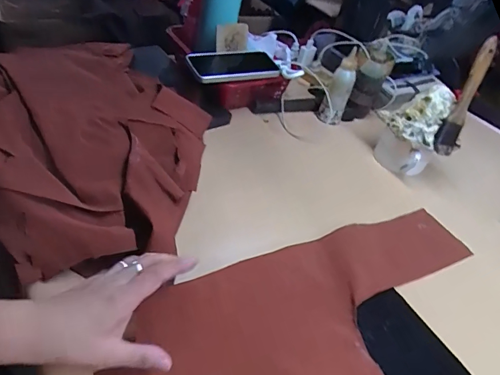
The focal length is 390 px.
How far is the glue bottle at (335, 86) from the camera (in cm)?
71.0
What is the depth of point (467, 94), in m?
0.564
